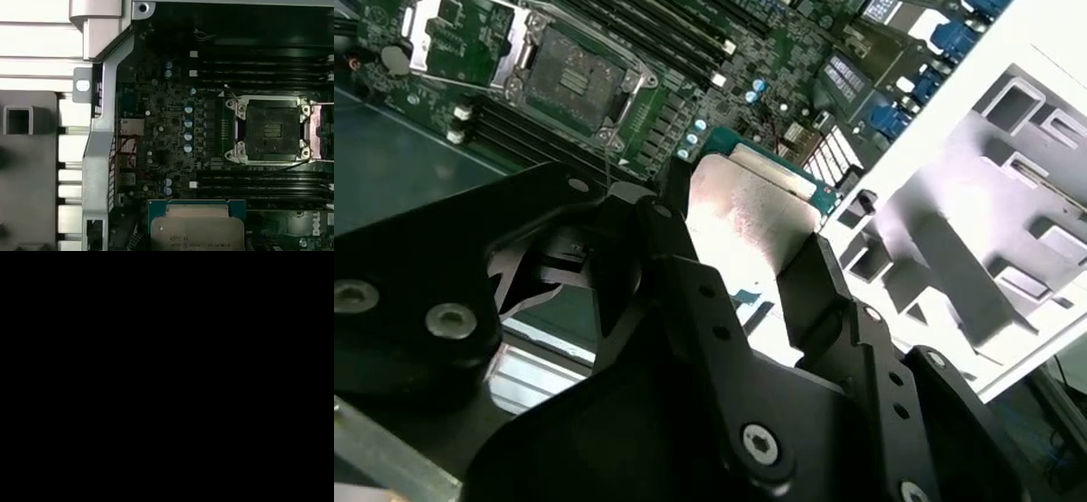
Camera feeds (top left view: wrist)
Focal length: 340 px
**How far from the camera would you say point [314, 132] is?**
approx. 13.8 inches

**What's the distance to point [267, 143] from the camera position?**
approx. 14.1 inches

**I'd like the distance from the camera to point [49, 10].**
approx. 15.1 inches

